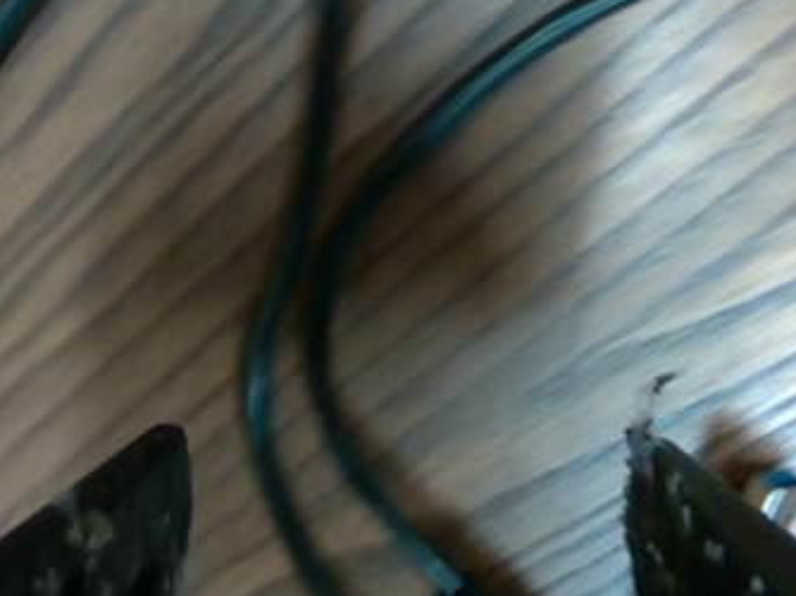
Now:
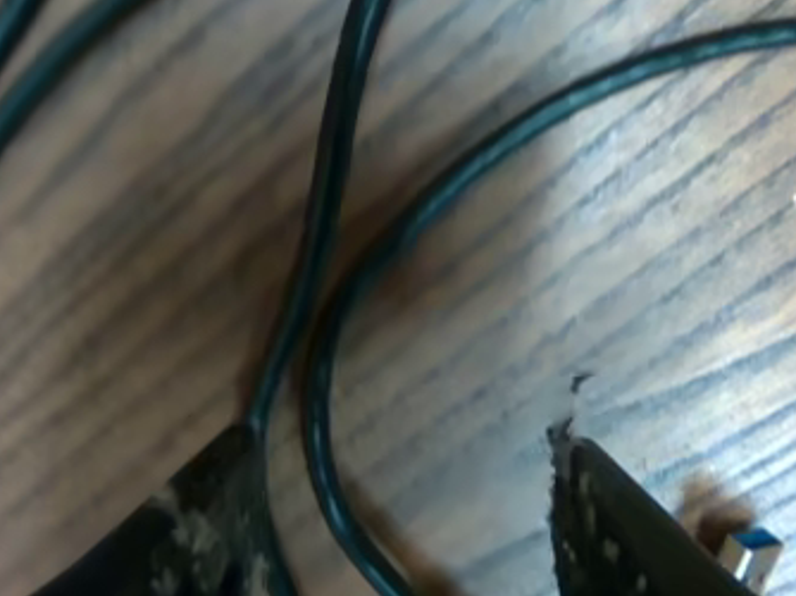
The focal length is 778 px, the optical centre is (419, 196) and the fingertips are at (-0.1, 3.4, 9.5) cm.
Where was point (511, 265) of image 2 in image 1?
[523, 192]
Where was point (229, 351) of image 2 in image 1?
[229, 287]
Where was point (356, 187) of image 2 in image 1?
[348, 116]
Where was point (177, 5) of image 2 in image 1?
out of view
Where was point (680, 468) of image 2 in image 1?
[703, 405]
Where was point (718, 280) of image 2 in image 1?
[745, 205]
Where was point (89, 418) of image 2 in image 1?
[89, 355]
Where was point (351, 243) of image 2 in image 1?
[351, 172]
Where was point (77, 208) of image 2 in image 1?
[71, 134]
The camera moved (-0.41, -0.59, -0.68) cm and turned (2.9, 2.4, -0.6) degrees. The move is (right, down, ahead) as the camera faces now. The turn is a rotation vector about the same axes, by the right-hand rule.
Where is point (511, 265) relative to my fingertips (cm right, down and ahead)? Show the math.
Match in image 1: (523, 192)
Lens distortion: small
Without the rotation = (523, 192) rotated by (-2.9, -2.4, 0.6) degrees = (490, 232)
Shift in y = 232 - 265 = -33 px
Pixels from centre = 232 - 196 = 36 px
Depth = (focal length * move down - pixels from centre * move ahead) / shift = (778 * (-0.59) - 36 * (-0.68)) / (-33) = (-459.02 - (-24.48)) / (-33) = -434.54 / (-33) = 13.2 cm
Right of the camera = (x - centre x) * depth / focal length = (511 - 419) * 13.2 / 778 = 1.6 cm
Down from the camera = (y - centre y) * depth / focal length = (265 - 196) * 13.2 / 778 = 1.2 cm
From the fingertips = (right, down, depth) - fingertips = (1.6, 1.2, 13.2) - (-0.1, 3.4, 9.5) = (1.7, -2.2, 3.7) cm
Between the fingers? no
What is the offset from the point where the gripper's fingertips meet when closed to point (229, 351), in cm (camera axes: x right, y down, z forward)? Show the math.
Match in image 1: (229, 287)
Lens distortion: small
Without the rotation = (229, 287) rotated by (-2.9, -2.4, 0.6) degrees = (191, 326)
Shift in x = 191 - 229 = -38 px
Pixels from centre = 191 - 419 = -228 px
Depth = (focal length * move right - pixels from centre * move ahead) / shift = (778 * (-0.41) - (-228) * (-0.68)) / (-38) = (-318.98 - 155.04) / (-38) = -474.02 / (-38) = 12.5 cm
Right of the camera = (x - centre x) * depth / focal length = (229 - 419) * 12.5 / 778 = -3.1 cm
Down from the camera = (y - centre y) * depth / focal length = (351 - 196) * 12.5 / 778 = 2.5 cm
From the fingertips = (right, down, depth) - fingertips = (-3.1, 2.5, 12.5) - (-0.1, 3.4, 9.5) = (-3.0, -0.9, 3.0) cm
Between the fingers? no
